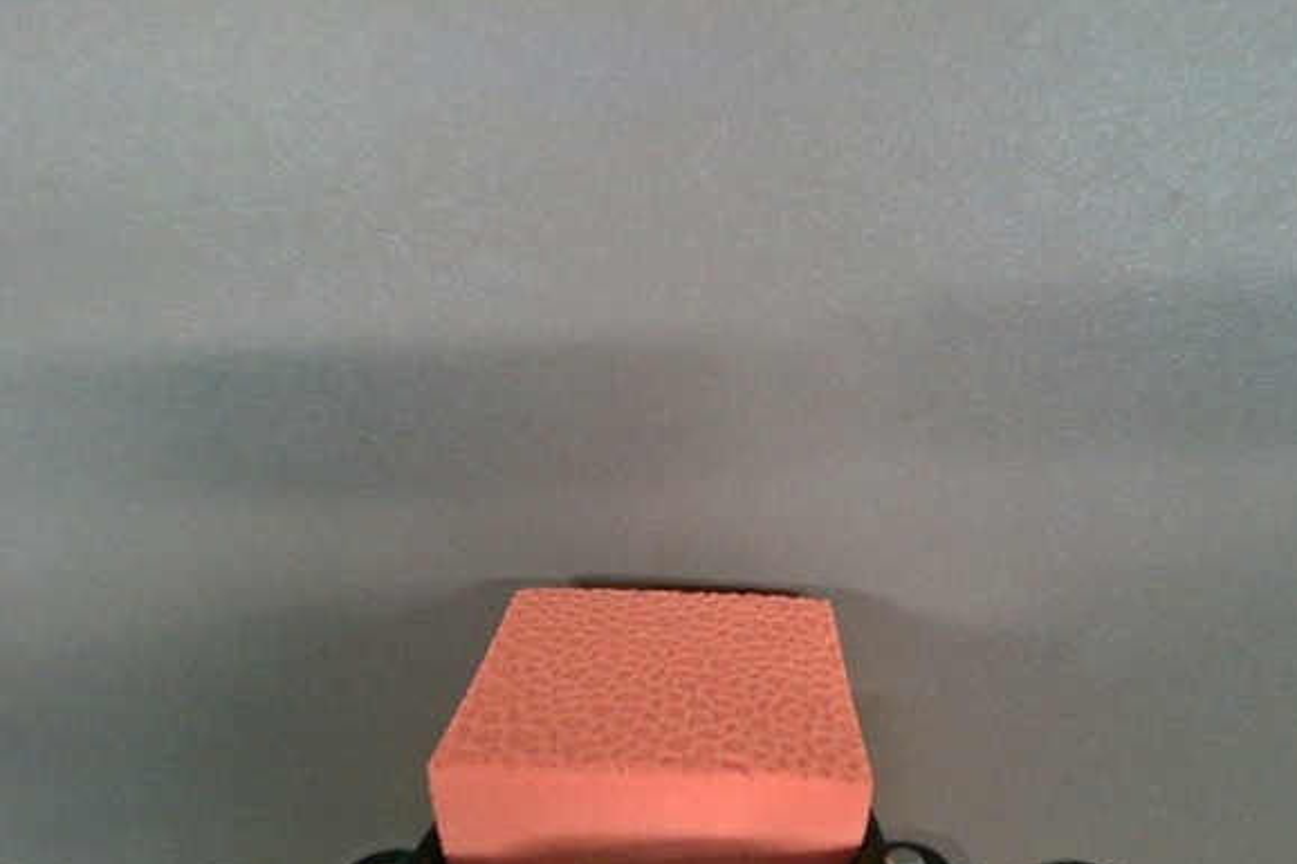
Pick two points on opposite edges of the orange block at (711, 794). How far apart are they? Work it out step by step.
Actual span ≈ 5.8 cm
Endpoints: (431, 794), (871, 794)
Span in pixels = 871 - 431 = 440 px
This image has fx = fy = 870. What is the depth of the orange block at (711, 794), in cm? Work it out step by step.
Distance = focal length × actual span / span in pixels = 870 × 5.8 / 440 = 11.5 cm
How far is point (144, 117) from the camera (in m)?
0.159
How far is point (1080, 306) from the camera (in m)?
0.153
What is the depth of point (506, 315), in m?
0.161
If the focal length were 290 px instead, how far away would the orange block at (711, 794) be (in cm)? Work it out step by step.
Distance = focal length × actual span / span in pixels = 290 × 5.8 / 440 = 3.8 cm
